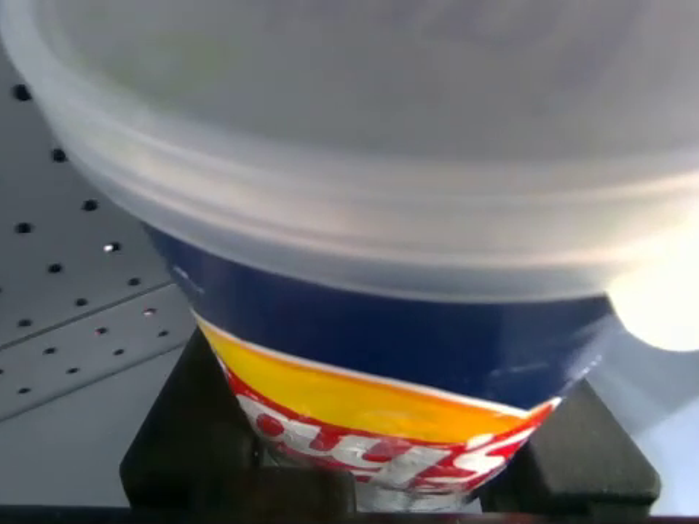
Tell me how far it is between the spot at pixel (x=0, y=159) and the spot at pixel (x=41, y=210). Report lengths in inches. Estimated: 1.0 in.
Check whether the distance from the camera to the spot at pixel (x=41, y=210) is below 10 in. yes
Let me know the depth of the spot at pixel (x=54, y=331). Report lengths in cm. Roughly 21.0 cm.
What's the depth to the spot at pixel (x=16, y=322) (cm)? Around 19.6 cm.
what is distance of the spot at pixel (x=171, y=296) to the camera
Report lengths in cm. 23.5 cm.
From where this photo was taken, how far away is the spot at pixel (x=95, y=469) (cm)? Depth: 21.8 cm.
